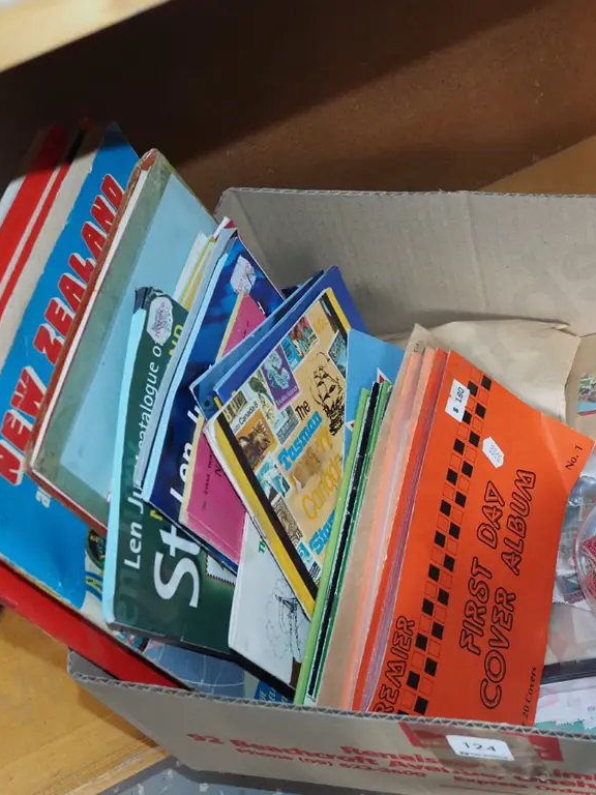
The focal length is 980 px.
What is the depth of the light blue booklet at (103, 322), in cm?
59.3
